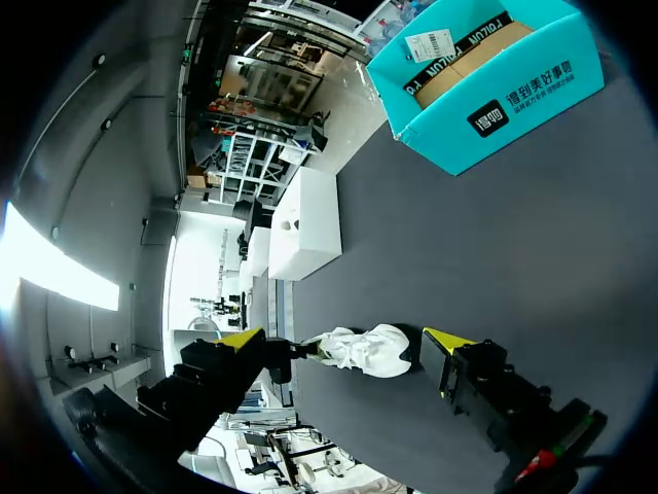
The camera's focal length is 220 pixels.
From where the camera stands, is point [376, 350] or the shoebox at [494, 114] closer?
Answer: shoebox at [494, 114]
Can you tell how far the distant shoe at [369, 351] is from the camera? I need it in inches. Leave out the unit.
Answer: 14.0
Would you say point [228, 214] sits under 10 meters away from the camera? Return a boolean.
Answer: True
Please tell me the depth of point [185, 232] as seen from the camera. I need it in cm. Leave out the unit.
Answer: 391.6
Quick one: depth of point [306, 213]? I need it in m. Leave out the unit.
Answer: 0.630
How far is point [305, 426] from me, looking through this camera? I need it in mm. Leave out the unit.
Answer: 1612
